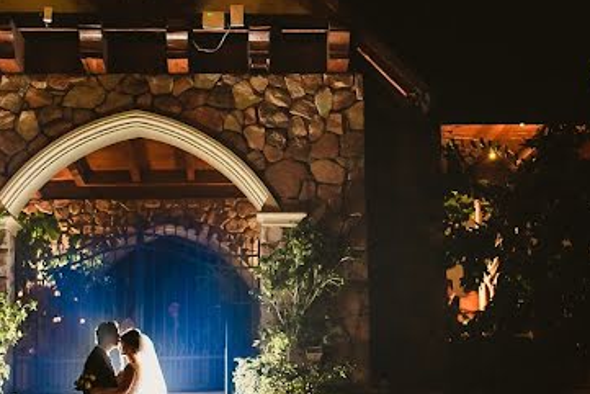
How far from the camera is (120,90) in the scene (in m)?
12.3

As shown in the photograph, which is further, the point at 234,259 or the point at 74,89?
the point at 234,259

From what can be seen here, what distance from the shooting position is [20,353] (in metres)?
16.2

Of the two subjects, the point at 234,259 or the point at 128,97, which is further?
the point at 234,259

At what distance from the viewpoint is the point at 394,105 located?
12772mm

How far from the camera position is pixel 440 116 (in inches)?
562

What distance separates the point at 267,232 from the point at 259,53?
1.72 meters

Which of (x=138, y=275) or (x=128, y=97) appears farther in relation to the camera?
(x=138, y=275)

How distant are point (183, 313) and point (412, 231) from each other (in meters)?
5.03

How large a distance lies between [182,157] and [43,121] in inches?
159

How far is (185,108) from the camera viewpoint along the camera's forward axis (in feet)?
40.3

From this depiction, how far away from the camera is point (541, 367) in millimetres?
13198

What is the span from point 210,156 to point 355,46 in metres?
1.76

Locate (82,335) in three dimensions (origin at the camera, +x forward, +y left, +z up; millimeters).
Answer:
(16738, 2729, -1788)

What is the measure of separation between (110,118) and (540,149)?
202 inches

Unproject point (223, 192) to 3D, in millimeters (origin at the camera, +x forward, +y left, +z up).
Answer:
(16802, 936, 68)

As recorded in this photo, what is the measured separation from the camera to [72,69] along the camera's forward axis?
12.3 m

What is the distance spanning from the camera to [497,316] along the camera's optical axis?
13.9 m

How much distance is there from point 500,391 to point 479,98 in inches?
178

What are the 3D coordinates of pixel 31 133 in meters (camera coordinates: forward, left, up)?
(12.25, 2.48, 0.61)

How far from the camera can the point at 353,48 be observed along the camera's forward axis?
12294mm
